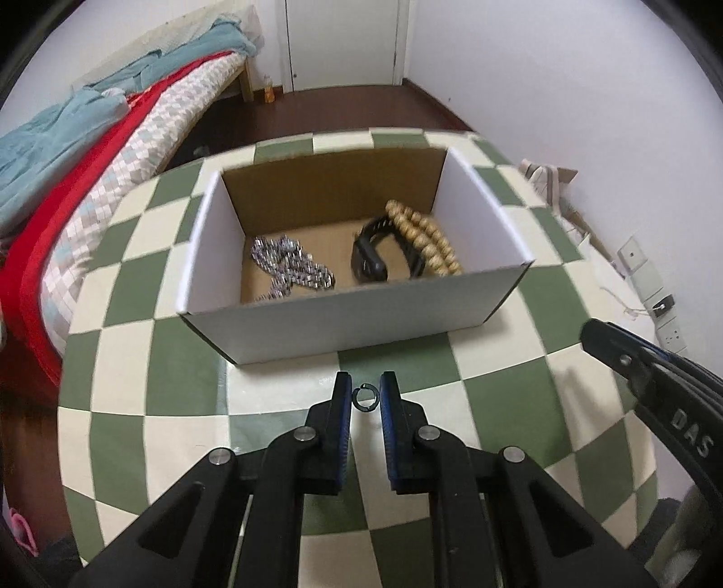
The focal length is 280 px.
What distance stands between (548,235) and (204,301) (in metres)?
0.310

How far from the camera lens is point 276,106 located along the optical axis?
4.698 ft

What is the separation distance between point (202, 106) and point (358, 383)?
959 millimetres

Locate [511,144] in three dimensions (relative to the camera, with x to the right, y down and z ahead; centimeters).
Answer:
(63.0, -69.1, 90.9)

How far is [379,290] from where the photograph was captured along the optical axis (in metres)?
0.120

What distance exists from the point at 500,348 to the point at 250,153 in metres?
0.353

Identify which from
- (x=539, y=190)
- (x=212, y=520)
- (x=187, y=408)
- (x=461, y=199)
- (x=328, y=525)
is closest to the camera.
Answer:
(x=212, y=520)

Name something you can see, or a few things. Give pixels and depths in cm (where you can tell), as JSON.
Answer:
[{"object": "small dark split ring", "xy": [365, 399]}, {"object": "bed", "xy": [91, 204]}, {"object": "black watch band", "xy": [374, 258]}, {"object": "white cardboard box", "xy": [339, 326], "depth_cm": 14.4}]

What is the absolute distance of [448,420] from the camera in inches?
6.09

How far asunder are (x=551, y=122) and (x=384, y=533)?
45.01 inches

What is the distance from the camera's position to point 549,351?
17.7 cm

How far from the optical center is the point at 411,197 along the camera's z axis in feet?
0.728

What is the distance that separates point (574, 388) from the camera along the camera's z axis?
16.2 cm

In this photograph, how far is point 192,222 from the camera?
236 millimetres

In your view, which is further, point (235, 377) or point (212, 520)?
point (235, 377)

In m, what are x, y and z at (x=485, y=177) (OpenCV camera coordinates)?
(0.145, -0.154, 0.283)

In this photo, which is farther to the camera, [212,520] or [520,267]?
[520,267]

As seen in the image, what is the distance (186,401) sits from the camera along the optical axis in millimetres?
153
